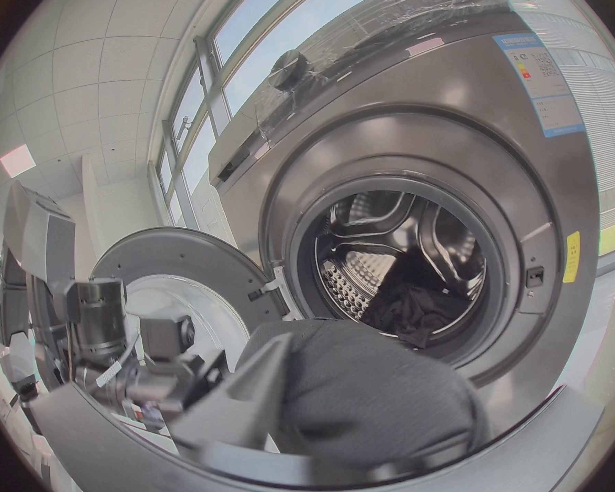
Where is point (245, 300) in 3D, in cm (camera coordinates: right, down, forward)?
(-11.0, 9.5, 30.0)

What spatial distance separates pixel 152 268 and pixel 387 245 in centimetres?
53.5

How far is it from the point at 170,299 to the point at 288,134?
1.049ft

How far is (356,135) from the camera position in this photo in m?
0.169

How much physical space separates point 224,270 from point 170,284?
0.327 ft

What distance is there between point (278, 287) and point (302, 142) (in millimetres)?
252

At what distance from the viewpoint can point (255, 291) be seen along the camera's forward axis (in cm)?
30.7

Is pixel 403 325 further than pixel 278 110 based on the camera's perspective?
Yes

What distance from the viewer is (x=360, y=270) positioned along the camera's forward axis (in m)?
0.561

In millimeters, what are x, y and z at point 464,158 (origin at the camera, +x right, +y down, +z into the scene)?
(141, -79, 117)

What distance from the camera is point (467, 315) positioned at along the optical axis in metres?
0.204

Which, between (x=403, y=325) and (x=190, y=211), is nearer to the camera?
(x=403, y=325)

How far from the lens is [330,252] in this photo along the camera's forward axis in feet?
1.891

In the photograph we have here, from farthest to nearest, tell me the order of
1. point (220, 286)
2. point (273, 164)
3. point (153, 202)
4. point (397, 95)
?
point (153, 202) > point (220, 286) > point (273, 164) > point (397, 95)

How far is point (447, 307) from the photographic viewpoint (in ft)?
0.854

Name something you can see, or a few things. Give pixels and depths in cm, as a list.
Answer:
- drum [409,307]: 31.0 cm

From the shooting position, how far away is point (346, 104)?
15.7 cm

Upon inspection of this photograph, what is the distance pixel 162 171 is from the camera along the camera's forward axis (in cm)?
274.7
